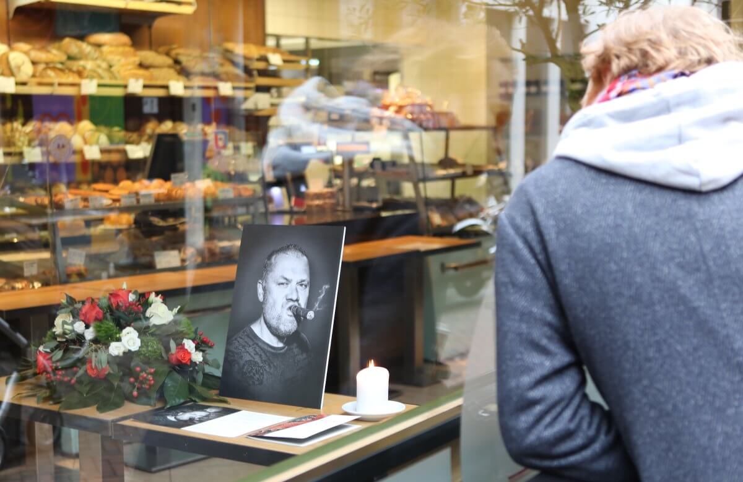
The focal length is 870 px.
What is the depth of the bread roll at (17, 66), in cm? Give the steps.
Opposite edges: (19, 51), (19, 81)
Physical span: about 14.7 cm
Apparent span = 81 - 51 = 30 px
Distance from the camera = focal length * physical span / apparent span = 870 * 14.7 / 30 = 426.3 cm
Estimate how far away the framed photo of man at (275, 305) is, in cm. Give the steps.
Opposite edges: (294, 226), (271, 403)
Physical span: about 37.3 cm
Apparent span = sqrt((294 - 271)^2 + (403 - 226)^2) = 178 px
Distance from the camera = focal length * physical span / apparent span = 870 * 37.3 / 178 = 182.3 cm
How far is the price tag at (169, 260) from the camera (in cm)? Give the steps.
Opposite edges: (153, 259), (181, 259)
Physical span: about 12.9 cm
Apparent span = 181 - 153 = 28 px
Distance from the camera = focal length * physical span / apparent span = 870 * 12.9 / 28 = 400.8 cm
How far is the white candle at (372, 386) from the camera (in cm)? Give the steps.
Opposite edges: (369, 360), (369, 413)
Physical span: about 10.5 cm
Apparent span = 413 - 360 = 53 px
Distance from the camera = focal length * physical span / apparent span = 870 * 10.5 / 53 = 172.4 cm
